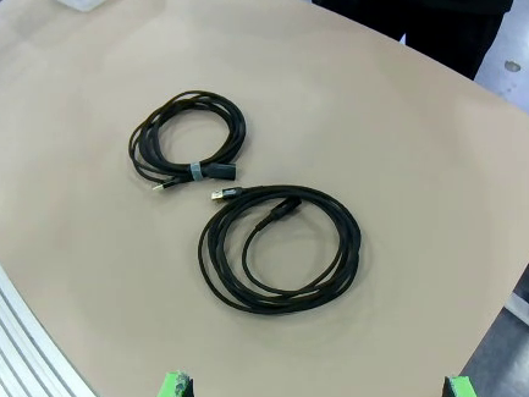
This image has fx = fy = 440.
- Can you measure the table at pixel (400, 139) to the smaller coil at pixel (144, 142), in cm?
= 31.2
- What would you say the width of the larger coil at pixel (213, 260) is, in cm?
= 17.1
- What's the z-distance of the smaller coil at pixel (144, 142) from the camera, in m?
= 0.511
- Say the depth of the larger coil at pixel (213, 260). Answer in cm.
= 44.9
